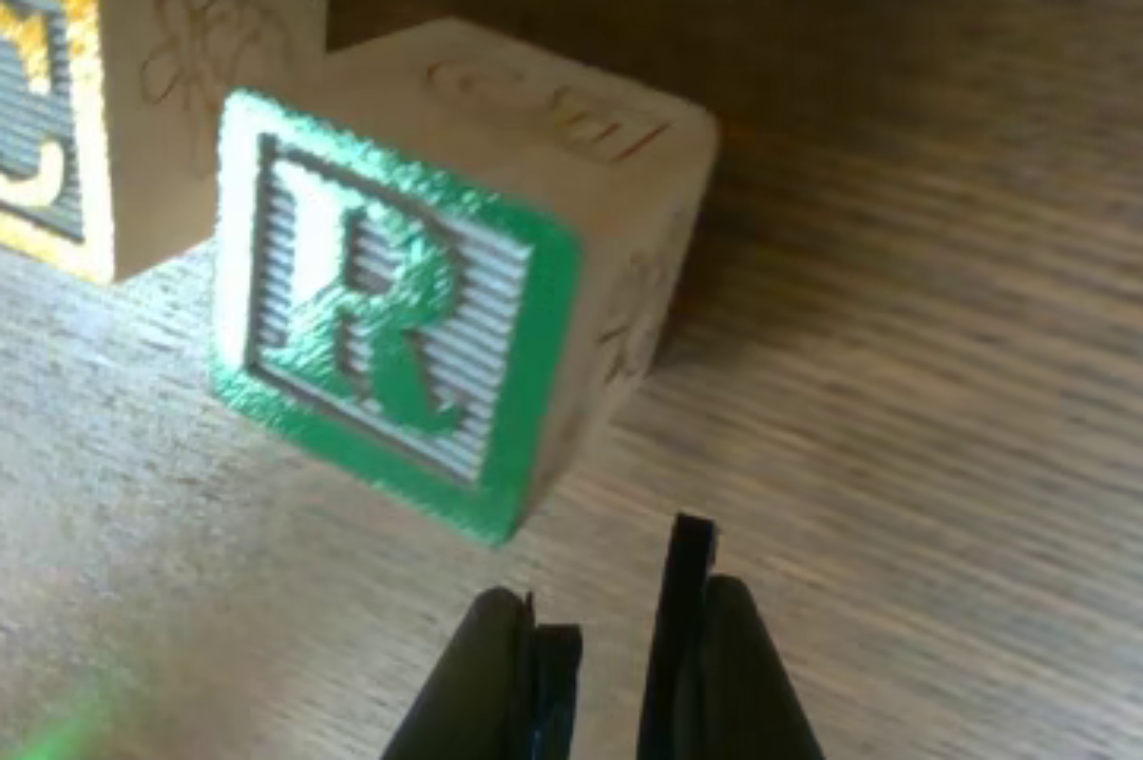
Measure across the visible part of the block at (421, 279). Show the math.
Physical size ≈ 4.0 cm
Edge pixels: (354, 469), (507, 40)
Apparent size = sqrt((507 - 354)^2 + (469 - 40)^2) = 455 px
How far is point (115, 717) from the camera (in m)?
0.185
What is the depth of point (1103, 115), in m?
0.078
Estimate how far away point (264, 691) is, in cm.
16.0
